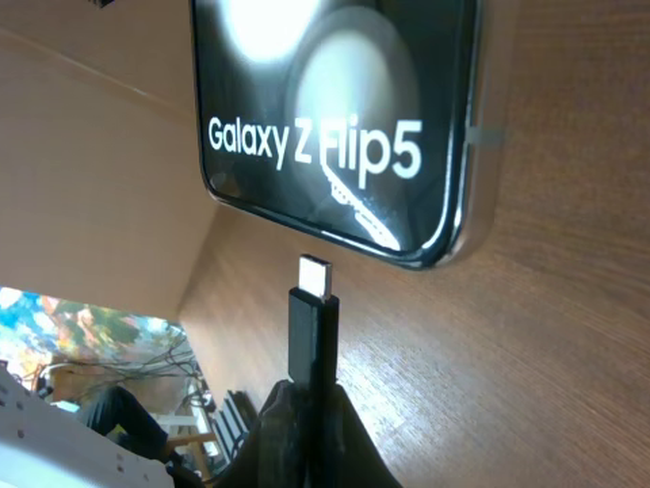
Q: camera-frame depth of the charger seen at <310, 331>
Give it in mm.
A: 87 millimetres
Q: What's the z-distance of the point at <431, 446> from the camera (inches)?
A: 13.8 inches
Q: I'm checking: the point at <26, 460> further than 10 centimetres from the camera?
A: yes
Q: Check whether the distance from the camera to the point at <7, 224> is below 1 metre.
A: yes
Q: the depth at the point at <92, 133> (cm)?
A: 69.7 centimetres
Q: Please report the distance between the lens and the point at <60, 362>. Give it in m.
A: 2.120 metres
